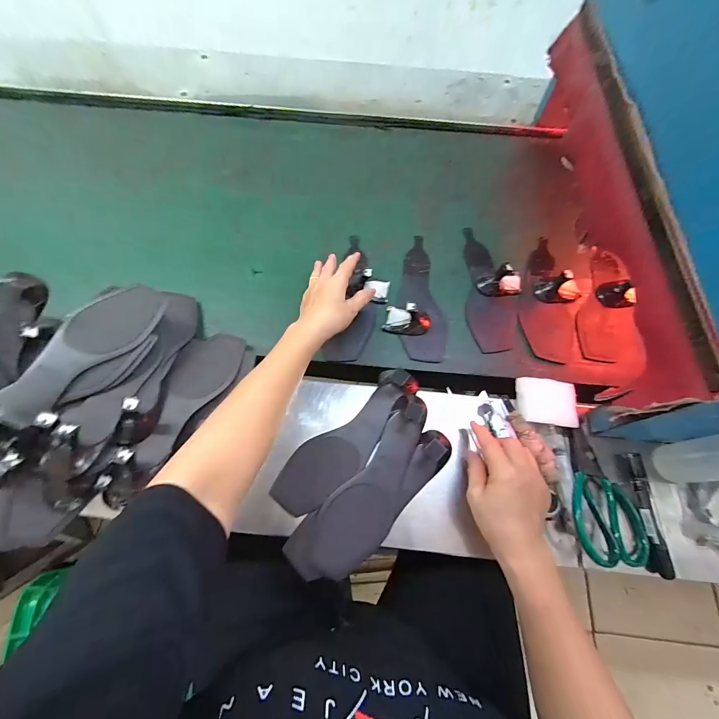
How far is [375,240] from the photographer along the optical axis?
0.60 m

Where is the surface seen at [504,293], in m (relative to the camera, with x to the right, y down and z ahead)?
(0.234, -0.107, 0.540)

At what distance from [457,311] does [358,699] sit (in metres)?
0.47

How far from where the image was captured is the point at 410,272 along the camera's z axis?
0.57 m

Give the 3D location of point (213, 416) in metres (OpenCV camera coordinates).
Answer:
(-0.147, 0.057, 0.336)

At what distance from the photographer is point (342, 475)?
41.5 cm

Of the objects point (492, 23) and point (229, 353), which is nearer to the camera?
point (229, 353)

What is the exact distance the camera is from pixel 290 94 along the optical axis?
2.381 ft

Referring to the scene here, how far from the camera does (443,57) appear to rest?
4.557ft

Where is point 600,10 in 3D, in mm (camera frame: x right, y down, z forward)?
(357, -517, 495)

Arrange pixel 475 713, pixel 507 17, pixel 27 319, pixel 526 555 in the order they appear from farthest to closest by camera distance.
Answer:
pixel 507 17, pixel 27 319, pixel 526 555, pixel 475 713

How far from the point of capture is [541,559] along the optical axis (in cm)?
32.1

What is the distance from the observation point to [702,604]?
39.80 inches

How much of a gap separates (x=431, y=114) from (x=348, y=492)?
773mm

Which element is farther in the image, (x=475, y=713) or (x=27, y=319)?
(x=27, y=319)

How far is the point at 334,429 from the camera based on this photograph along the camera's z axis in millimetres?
436

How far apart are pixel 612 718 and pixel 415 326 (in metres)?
0.44

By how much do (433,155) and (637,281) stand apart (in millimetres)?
513

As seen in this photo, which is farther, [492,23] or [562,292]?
[492,23]

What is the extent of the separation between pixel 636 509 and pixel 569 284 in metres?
0.34

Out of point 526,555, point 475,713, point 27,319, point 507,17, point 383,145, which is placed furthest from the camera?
point 507,17

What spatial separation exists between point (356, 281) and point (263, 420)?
11.55 inches

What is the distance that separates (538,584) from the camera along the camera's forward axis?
1.029 ft
